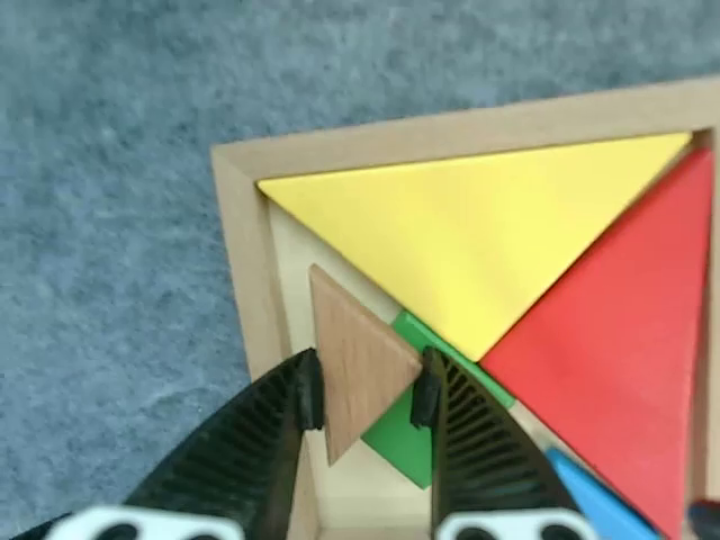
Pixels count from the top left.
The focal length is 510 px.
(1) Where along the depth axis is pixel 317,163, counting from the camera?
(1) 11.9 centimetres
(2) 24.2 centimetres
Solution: (1) 11.9 centimetres
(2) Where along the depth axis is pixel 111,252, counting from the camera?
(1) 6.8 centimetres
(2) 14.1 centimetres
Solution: (2) 14.1 centimetres
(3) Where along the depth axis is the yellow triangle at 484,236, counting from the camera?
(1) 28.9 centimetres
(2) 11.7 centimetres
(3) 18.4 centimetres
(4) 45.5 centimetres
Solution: (2) 11.7 centimetres
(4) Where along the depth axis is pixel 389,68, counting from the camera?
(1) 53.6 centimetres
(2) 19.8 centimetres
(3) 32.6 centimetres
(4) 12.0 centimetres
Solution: (4) 12.0 centimetres
